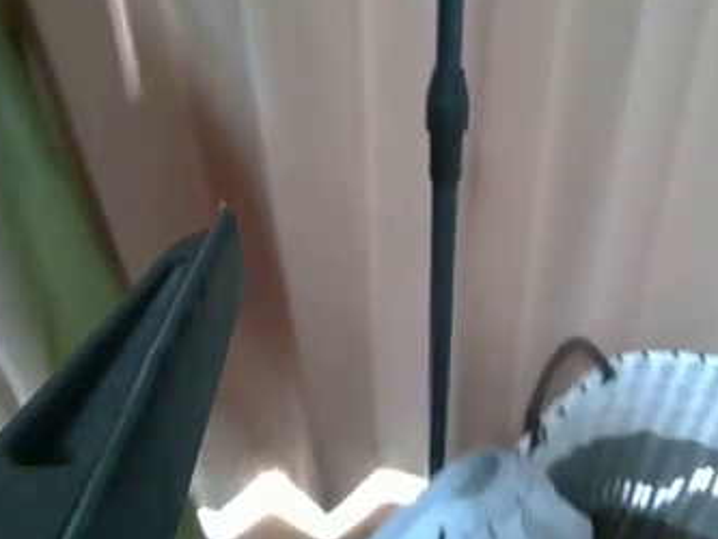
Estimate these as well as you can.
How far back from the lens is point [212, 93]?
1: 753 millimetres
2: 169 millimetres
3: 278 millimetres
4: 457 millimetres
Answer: 1
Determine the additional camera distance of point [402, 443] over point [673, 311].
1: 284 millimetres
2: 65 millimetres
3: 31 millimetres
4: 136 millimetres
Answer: 1
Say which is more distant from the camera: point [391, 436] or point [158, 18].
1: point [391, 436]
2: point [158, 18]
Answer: 1
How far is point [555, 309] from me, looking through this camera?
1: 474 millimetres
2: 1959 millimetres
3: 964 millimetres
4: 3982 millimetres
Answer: 3
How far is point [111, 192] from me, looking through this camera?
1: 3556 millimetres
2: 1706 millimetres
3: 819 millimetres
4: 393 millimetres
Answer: 3
